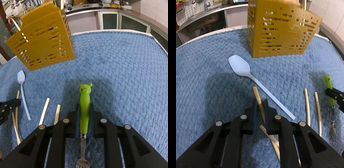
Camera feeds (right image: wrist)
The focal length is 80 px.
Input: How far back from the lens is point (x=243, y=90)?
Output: About 5.5 in.
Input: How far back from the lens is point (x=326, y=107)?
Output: About 5.5 in.
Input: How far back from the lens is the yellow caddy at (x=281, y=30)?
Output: About 4.7 in.
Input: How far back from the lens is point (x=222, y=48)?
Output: About 7.1 in.
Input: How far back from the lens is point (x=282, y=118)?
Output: About 2.9 in.
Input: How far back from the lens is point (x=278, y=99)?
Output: About 5.5 in.
